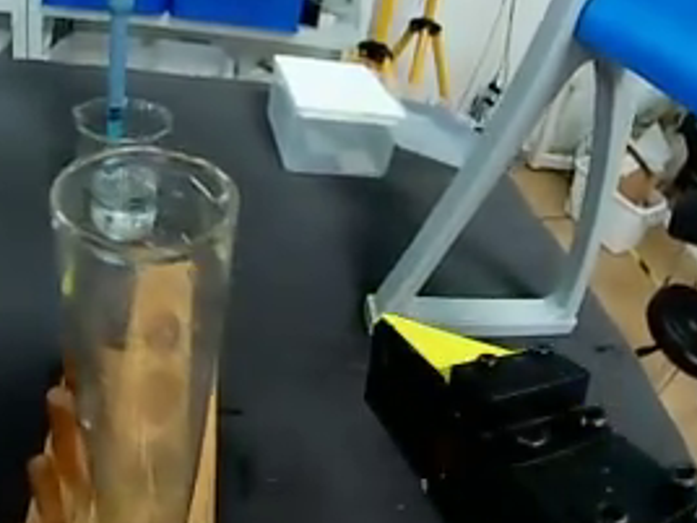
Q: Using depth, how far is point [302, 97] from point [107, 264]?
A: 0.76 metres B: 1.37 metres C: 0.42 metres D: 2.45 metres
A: C: 0.42 metres
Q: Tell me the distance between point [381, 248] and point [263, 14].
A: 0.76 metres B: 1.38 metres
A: B: 1.38 metres
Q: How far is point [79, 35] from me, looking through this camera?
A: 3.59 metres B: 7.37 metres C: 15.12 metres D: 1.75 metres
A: D: 1.75 metres
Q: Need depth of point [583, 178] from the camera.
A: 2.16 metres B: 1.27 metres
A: A: 2.16 metres
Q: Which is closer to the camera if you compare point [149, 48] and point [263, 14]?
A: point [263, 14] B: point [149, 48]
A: A: point [263, 14]
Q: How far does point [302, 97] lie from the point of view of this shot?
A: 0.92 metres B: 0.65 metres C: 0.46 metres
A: C: 0.46 metres
